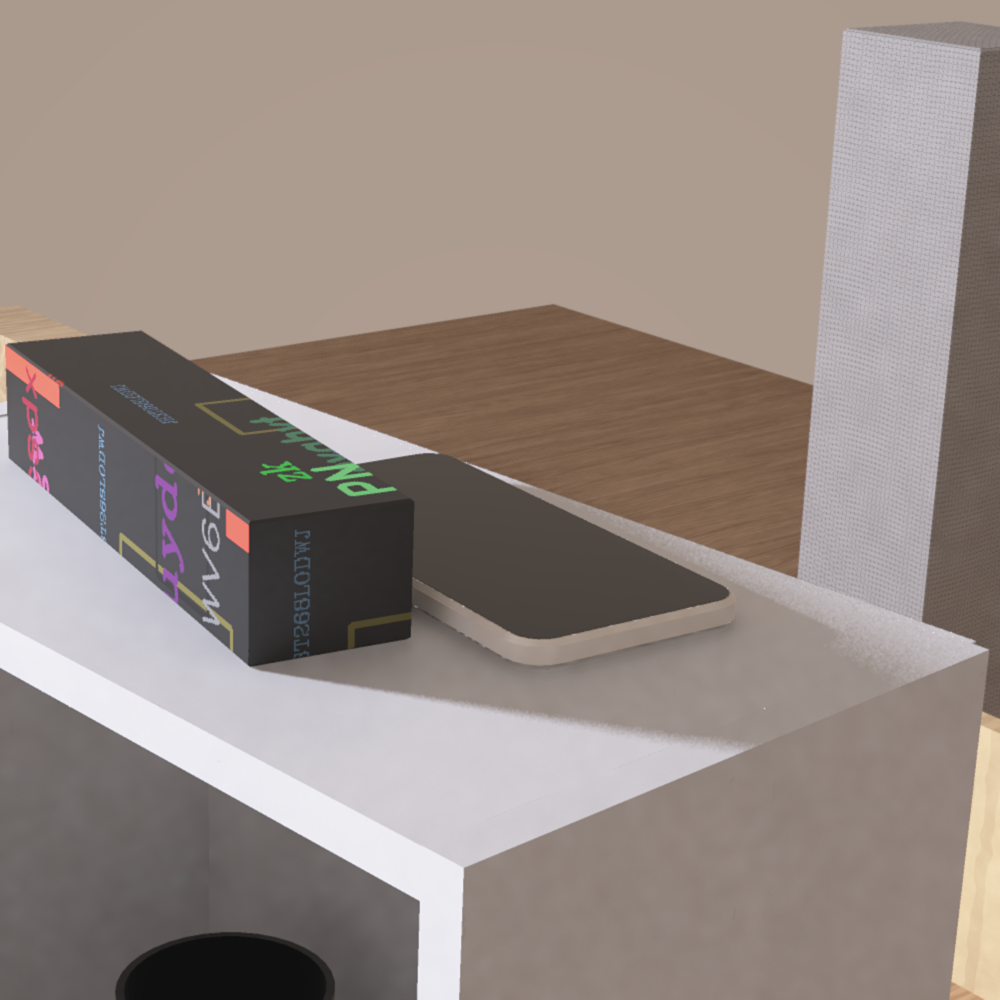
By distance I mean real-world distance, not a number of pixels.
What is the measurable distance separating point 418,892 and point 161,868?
0.42 metres

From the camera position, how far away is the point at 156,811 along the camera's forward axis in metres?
0.88

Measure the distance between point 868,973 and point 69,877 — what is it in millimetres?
367

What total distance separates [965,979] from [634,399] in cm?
454.2

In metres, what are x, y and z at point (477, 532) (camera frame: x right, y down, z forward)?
(-0.007, 0.010, 0.658)

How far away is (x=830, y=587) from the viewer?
11.952 feet

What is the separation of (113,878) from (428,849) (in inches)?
16.50

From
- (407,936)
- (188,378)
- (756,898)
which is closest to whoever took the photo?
(756,898)

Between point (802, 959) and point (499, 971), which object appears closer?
point (499, 971)

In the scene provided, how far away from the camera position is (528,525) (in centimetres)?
66.5

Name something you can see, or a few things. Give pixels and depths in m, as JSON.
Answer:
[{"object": "phone", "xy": [539, 571], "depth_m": 0.628}]

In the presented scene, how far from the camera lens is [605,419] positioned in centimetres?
591.6

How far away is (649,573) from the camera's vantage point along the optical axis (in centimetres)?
63.0

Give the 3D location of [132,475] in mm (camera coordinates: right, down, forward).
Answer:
(-104, -7, 632)

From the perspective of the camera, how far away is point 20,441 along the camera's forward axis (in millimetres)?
720

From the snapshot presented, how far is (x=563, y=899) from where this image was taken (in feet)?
1.65

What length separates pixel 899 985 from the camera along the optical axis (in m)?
0.62

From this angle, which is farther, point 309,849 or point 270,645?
point 309,849
